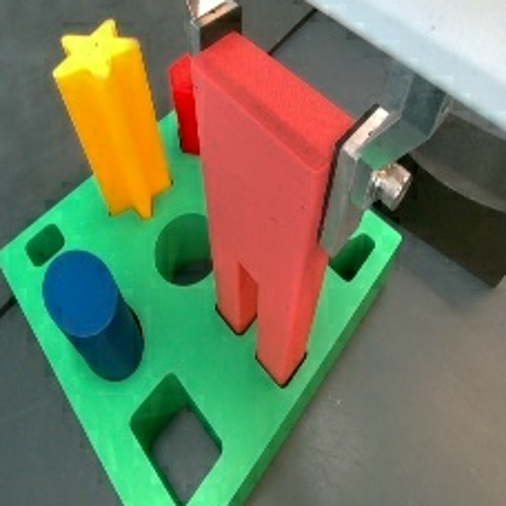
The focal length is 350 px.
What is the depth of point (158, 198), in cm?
29.7
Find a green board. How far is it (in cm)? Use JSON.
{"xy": [191, 358], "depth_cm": 23.1}
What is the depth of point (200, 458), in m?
0.246
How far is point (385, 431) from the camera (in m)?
0.251
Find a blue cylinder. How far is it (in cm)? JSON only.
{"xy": [81, 294], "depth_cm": 19.8}
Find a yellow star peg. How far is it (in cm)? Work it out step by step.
Position in the image: (103, 83)
Opposite edges: (78, 137), (153, 109)
Span in the image = √((153 - 78)² + (137 - 109)²) = 80 px
True span ≈ 5.3 cm
Distance from the camera = focal length × true span / span in the image = 350 × 5.3 / 80 = 23.2 cm
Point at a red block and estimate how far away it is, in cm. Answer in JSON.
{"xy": [267, 138], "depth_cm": 12.4}
